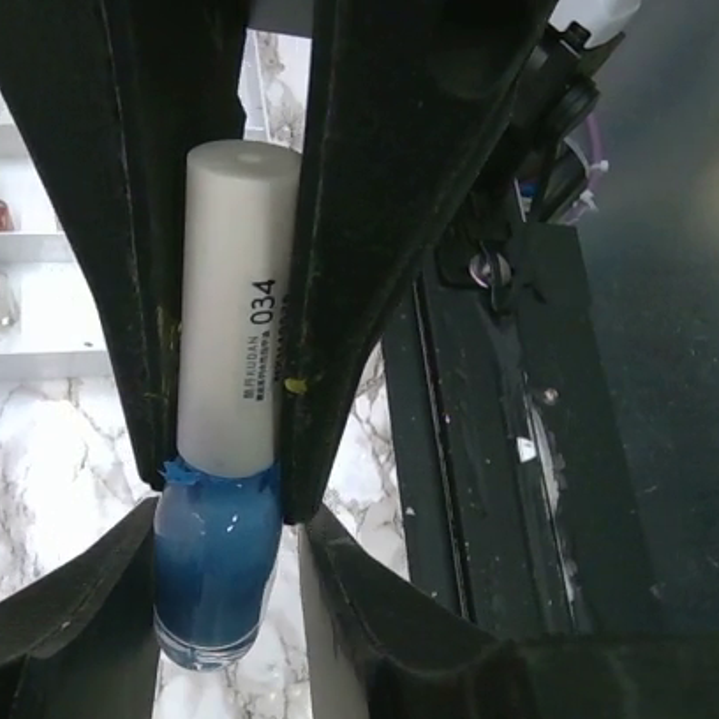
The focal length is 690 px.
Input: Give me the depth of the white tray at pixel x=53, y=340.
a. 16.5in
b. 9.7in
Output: a
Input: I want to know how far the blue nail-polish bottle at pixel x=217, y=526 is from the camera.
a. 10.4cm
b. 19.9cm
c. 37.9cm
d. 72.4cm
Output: a
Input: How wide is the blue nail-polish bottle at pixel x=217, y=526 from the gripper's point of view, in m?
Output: 0.020m.
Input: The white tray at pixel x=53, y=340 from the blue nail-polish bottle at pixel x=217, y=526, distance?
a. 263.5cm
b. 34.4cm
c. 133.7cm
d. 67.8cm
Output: b
